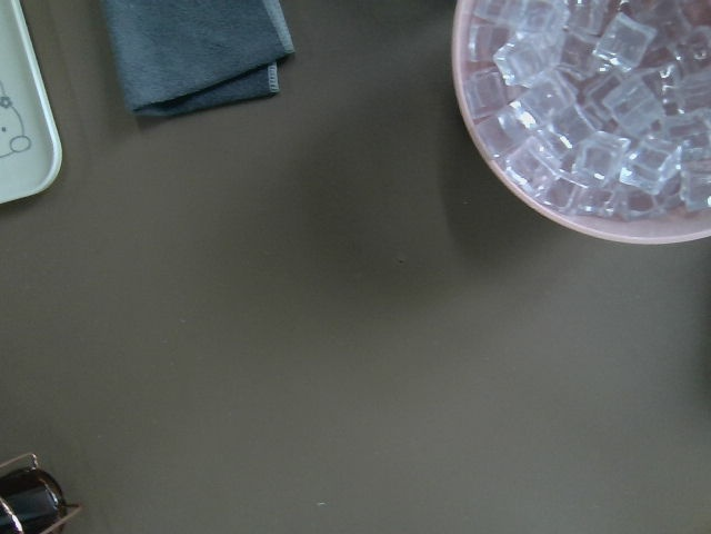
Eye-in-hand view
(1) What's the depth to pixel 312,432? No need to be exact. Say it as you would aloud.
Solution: Four hundred millimetres
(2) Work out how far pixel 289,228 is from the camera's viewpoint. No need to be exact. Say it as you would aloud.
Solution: Three hundred eighty-three millimetres
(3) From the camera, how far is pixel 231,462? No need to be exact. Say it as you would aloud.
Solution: Four hundred twelve millimetres
